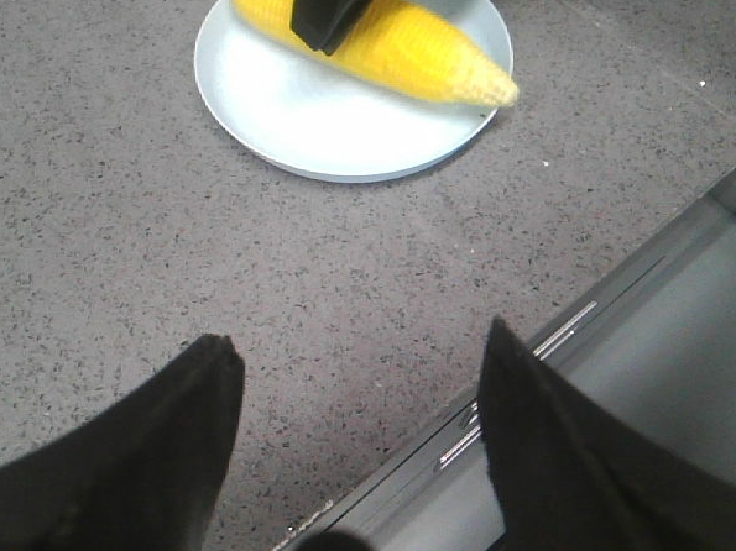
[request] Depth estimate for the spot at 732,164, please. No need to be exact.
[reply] Along the camera's viewing axis, the spot at 732,164 is 0.34 m out.
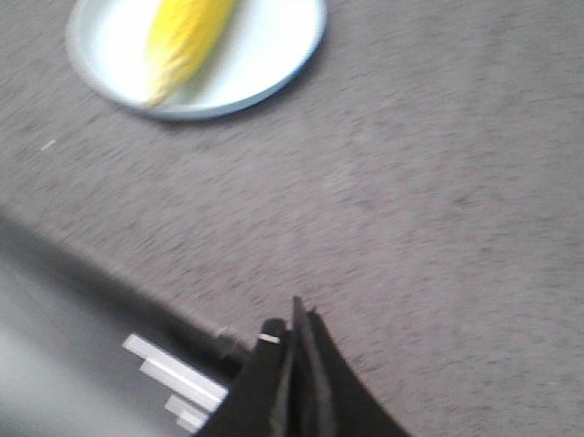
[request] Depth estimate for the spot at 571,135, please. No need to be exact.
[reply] Along the camera's viewing axis, the spot at 571,135 is 0.38 m out.
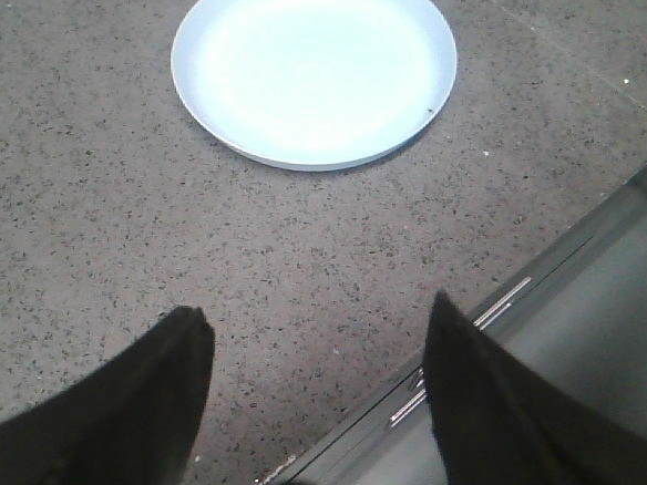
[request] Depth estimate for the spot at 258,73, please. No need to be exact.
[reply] Along the camera's viewing axis, the spot at 258,73 is 0.36 m out.
